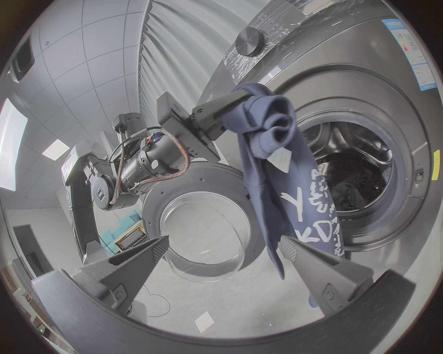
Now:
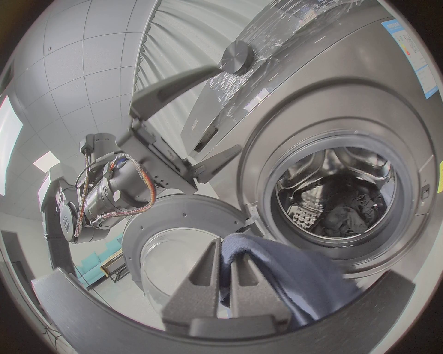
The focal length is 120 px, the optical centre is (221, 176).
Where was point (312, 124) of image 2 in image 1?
[315, 100]
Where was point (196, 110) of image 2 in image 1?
[211, 85]
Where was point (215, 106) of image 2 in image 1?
[229, 83]
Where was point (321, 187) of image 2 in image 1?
[327, 164]
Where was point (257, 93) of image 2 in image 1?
[269, 71]
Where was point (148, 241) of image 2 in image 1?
[167, 205]
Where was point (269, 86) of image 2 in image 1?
[279, 66]
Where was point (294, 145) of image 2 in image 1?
[300, 117]
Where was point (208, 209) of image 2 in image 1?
[222, 174]
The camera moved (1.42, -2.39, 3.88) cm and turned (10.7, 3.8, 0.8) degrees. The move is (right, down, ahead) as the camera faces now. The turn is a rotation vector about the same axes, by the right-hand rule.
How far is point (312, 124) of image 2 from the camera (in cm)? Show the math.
Same point in image 1: (315, 100)
Lens distortion: too large to triangulate
Depth: about 14.2 cm
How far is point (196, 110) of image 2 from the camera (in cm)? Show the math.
Same point in image 1: (211, 85)
Lens distortion: too large to triangulate
Depth: about 27.5 cm
